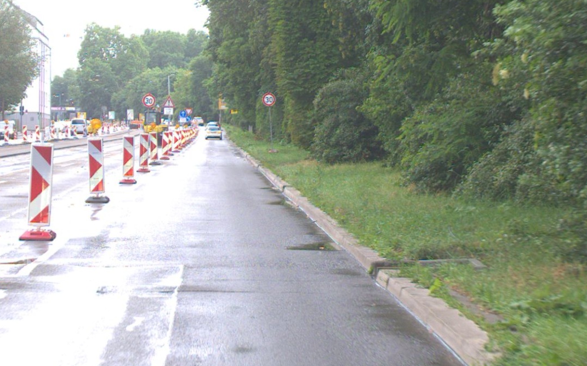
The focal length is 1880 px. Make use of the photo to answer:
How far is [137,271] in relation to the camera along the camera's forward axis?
19480 mm

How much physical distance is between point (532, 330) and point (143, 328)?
9.79ft

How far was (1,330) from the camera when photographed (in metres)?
13.7

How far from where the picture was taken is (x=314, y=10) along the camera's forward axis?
208 ft

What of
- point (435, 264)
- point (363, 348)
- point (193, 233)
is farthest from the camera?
point (193, 233)

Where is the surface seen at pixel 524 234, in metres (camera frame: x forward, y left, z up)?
(20.41, -2.49, -0.56)

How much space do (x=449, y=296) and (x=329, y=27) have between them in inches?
1909

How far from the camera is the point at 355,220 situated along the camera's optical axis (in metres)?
26.6

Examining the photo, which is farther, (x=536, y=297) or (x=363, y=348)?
(x=536, y=297)

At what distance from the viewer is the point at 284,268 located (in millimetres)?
20342

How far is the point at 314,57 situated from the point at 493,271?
45666 millimetres

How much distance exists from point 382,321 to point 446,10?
56.0 feet

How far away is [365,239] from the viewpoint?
2334 centimetres

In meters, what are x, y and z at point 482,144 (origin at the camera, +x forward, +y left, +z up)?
(31.14, -3.12, 0.63)

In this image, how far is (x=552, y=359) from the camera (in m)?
10.8

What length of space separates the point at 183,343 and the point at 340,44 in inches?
1965

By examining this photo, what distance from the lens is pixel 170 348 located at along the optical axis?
1287 centimetres

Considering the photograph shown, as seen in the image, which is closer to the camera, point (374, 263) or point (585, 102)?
point (585, 102)

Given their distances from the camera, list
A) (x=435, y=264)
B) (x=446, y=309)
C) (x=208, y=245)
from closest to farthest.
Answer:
(x=446, y=309)
(x=435, y=264)
(x=208, y=245)

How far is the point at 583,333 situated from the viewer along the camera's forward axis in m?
12.2

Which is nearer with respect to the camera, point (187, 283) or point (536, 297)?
point (536, 297)

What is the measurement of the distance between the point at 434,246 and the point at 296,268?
1508mm

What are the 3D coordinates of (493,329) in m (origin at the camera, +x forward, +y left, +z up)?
(13.13, -1.38, -1.01)
